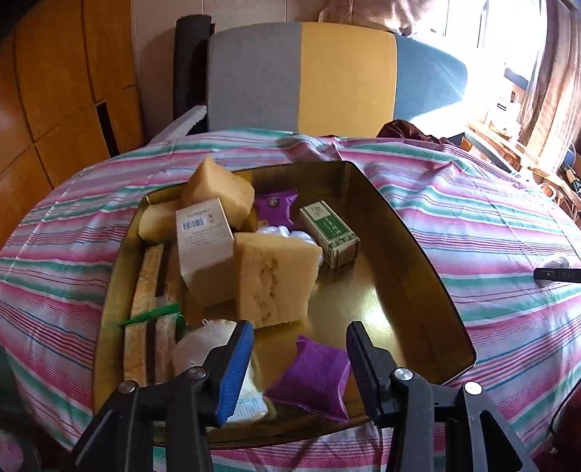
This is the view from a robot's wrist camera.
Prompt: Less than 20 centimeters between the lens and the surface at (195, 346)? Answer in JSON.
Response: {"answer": true}

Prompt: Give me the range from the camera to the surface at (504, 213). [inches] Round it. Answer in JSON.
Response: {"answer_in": 14}

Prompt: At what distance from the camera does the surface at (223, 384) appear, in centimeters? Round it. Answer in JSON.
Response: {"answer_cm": 7}

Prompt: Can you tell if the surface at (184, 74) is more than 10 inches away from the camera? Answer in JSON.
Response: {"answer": true}

